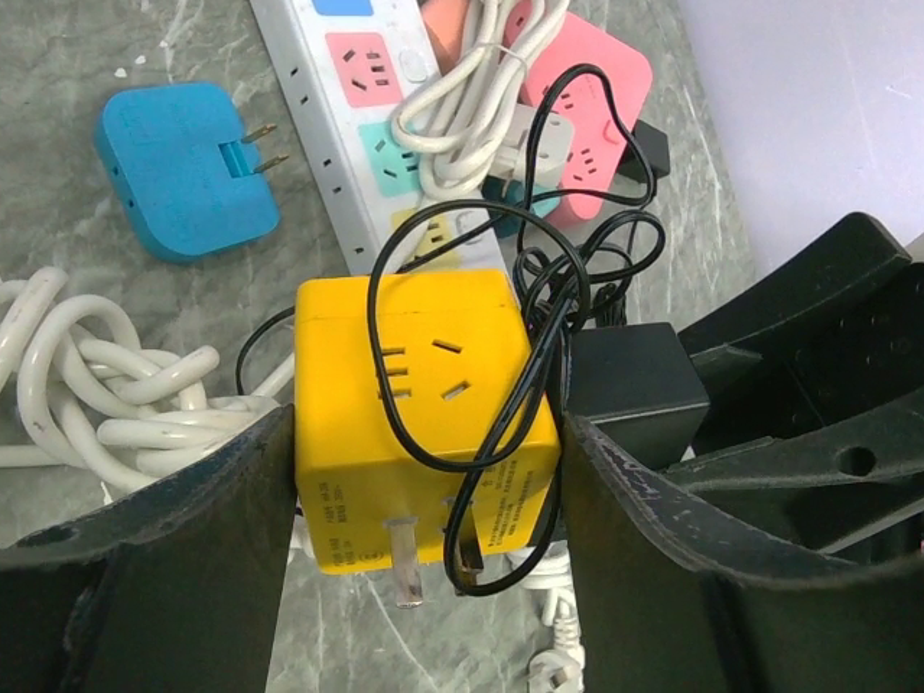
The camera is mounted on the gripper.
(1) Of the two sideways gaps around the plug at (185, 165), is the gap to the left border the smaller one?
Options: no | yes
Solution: yes
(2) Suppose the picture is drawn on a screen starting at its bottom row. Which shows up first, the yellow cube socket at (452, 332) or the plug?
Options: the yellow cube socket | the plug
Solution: the yellow cube socket
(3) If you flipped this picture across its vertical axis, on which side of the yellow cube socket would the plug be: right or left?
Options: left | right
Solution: right
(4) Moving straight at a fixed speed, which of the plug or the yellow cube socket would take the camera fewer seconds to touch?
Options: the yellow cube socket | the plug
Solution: the yellow cube socket
